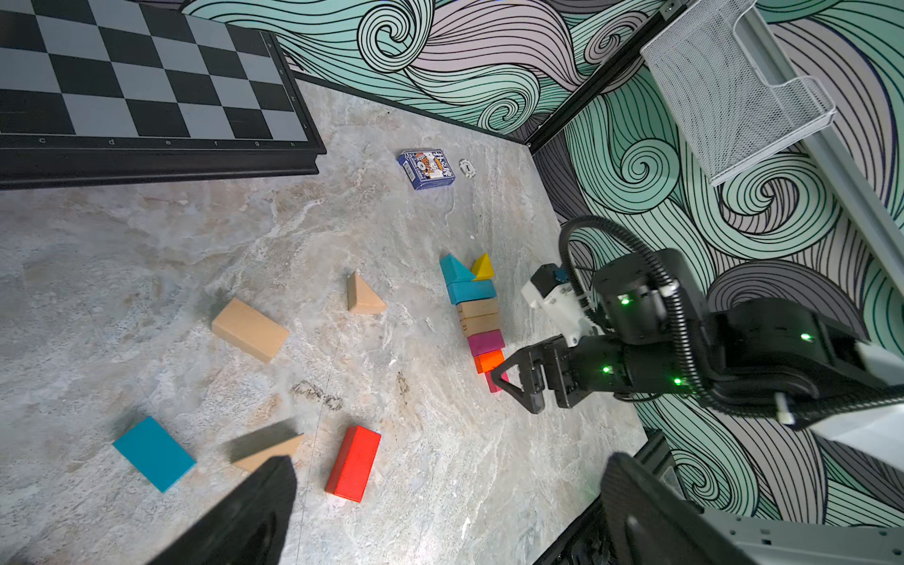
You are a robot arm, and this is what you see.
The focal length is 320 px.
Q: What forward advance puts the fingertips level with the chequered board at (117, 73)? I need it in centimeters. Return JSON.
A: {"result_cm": 29.1}
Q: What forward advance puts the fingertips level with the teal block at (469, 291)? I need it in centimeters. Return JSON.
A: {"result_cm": 37.8}
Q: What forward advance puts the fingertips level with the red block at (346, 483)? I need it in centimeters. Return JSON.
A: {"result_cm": 12.6}
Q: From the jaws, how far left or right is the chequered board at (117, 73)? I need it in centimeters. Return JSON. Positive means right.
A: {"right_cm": -31.0}
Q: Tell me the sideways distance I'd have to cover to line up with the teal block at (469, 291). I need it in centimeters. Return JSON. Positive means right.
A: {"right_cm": 3.6}
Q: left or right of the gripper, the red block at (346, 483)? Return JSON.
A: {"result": "left"}
